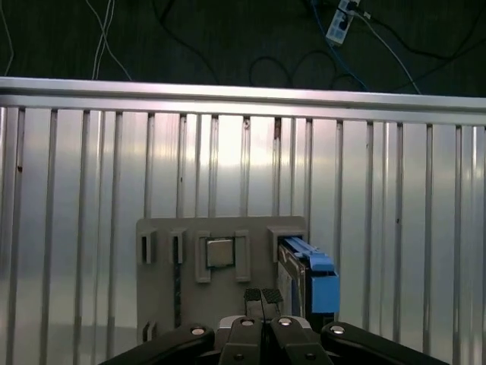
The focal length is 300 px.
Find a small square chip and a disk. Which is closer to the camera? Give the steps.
Small square chip: at (219, 252), depth ≈ 35.8 cm
Disk: at (304, 269), depth ≈ 22.4 cm
Depths: 22.4 < 35.8
Closer to the camera: disk
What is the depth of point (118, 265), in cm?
37.0
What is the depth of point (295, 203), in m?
0.380
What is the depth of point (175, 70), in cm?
119.6
